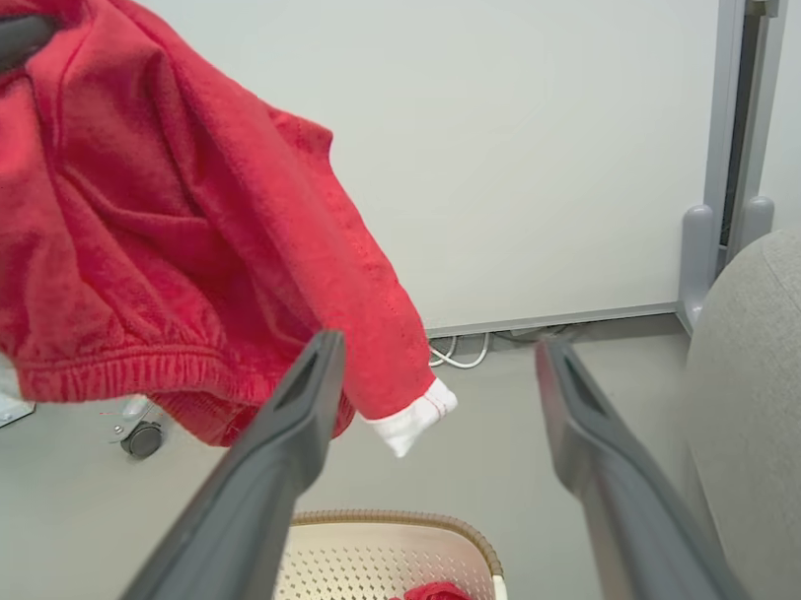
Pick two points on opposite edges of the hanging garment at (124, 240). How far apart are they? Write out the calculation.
Actual size: about 10.6 cm
Edge pixels: (21, 395), (233, 80)
Apparent size = sqrt((233 - 21)^2 + (395 - 80)^2) = 380 px
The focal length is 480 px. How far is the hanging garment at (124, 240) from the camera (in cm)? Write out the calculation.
Depth = focal length * actual size / apparent size = 480 * 10.6 / 380 = 13.4 cm
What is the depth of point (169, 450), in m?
0.836
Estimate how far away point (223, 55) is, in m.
0.617
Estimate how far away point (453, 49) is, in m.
0.591
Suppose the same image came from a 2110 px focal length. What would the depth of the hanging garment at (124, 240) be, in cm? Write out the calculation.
Depth = focal length * actual size / apparent size = 2110 * 10.6 / 380 = 58.9 cm
